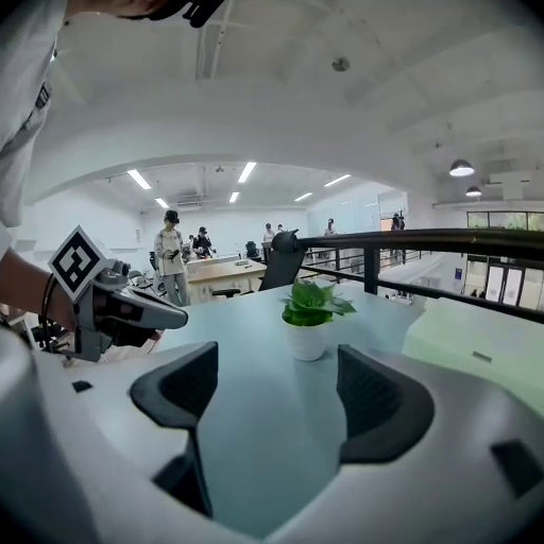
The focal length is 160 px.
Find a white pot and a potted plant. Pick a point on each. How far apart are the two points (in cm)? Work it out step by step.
White pot: at (306, 340), depth ≈ 29.2 cm
Potted plant: at (313, 305), depth ≈ 29.9 cm
Gap across the image ≈ 7.0 cm
Depth gap = 29.9 - 29.2 = 0.7 cm
Distance = √(gap across the image² + depth gap²) = √(7.0² + 0.7²) = 7.0 cm
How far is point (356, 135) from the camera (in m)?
2.376
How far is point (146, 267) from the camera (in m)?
5.651
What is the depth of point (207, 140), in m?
1.558
